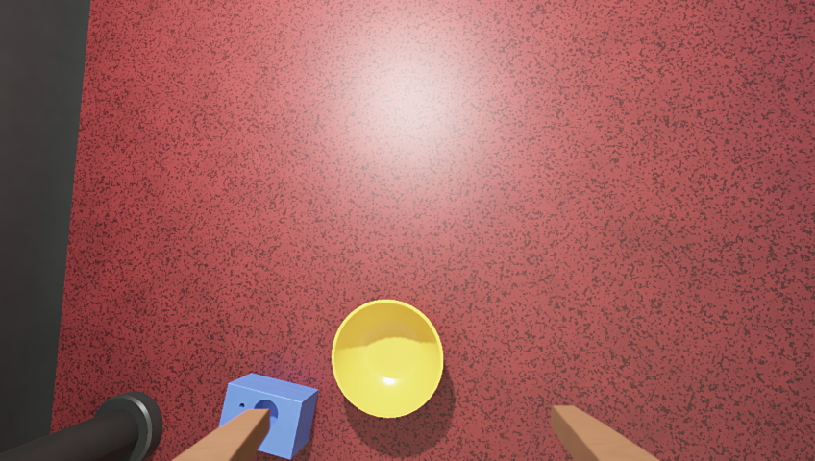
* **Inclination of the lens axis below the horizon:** 79°
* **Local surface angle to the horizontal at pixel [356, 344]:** 48°
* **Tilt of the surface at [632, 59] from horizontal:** 0°
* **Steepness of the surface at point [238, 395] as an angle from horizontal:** 0°
